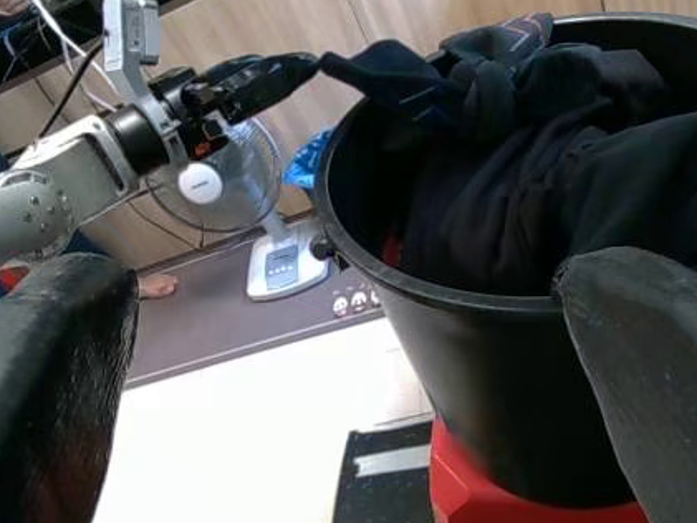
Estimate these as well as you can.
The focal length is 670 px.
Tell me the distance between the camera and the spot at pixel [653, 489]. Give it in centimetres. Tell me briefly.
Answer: Looks like 8.0 centimeters.
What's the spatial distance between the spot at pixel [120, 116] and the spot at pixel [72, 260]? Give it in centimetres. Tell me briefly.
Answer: The distance is about 37.2 centimeters.
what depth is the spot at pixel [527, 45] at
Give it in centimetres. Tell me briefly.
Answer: The camera is 47.8 centimeters from the spot at pixel [527, 45].
